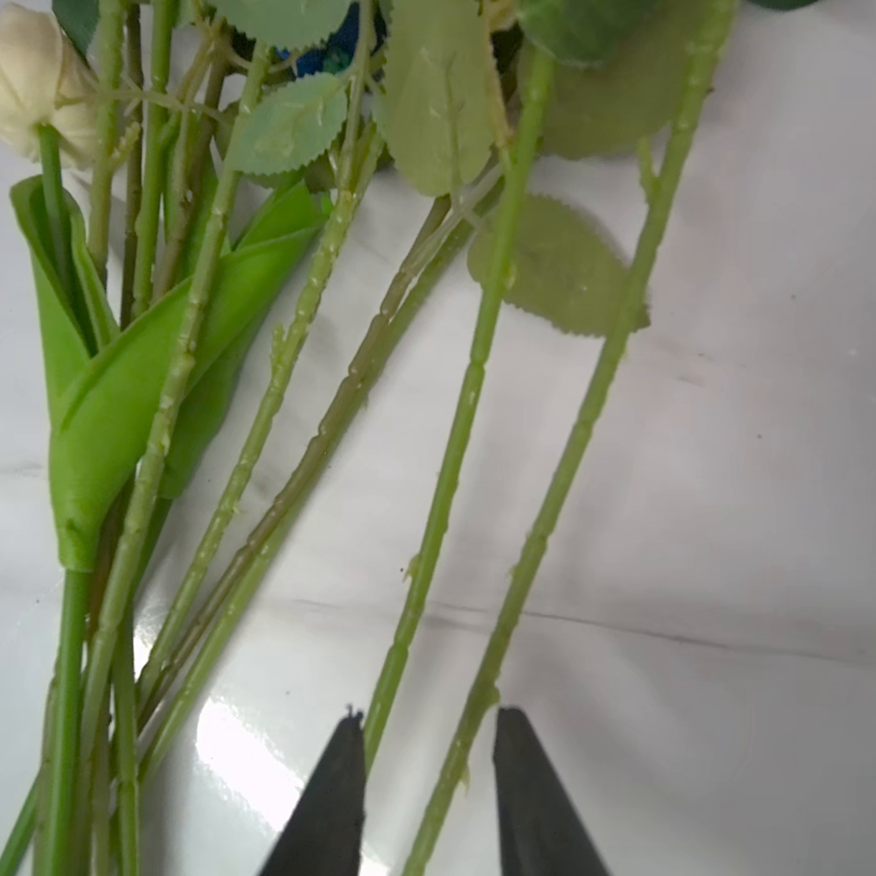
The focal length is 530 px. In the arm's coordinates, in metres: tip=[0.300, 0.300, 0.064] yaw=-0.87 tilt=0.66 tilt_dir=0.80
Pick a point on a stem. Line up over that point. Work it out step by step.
Stem: at (393, 675)
Going straight down, the gripper lands at: (443, 689)
Error right in the picture ≈ -0.014 m
Error up in the picture ≈ 0.004 m
Picture right, in the arm's axes = (cos(yaw), sin(yaw)) = (cos(-0.87), sin(-0.87)) = (0.645, -0.764)
Picture up, in the arm's axes = (-sin(yaw), cos(yaw)) = (0.764, 0.645)
Move = error right × picture right + error up × picture up = -0.014 × (0.645, -0.764) + 0.004 × (0.764, 0.645) = (-0.006, 0.013) m
Goal = tip + move = (0.300, 0.300) + (-0.006, 0.013) = (0.294, 0.313) m
Distance to move = √((-0.006)² + 0.013²) = 0.014 m
Lined up before moving (within 0.02 m)? 0.014 < 0.02, so yes
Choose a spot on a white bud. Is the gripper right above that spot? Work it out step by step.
White bud: at (30, 87)
Going straight down, the gripper lands at: (443, 689)
Error right in the picture ≈ -0.117 m
Error up in the picture ≈ 0.155 m
Picture right, in the arm's axes = (cos(yaw), sin(yaw)) = (cos(-0.87), sin(-0.87)) = (0.645, -0.764)
Picture up, in the arm's axes = (-sin(yaw), cos(yaw)) = (0.764, 0.645)
Move = error right × picture right + error up × picture up = -0.117 × (0.645, -0.764) + 0.155 × (0.764, 0.645) = (0.043, 0.189) m
Goal = tip + move = (0.300, 0.300) + (0.043, 0.189) = (0.343, 0.489) m
Distance to move = √(0.043² + 0.189²) = 0.194 m
Lined up (within 0.02 m)? 0.194 ≥ 0.02, so no
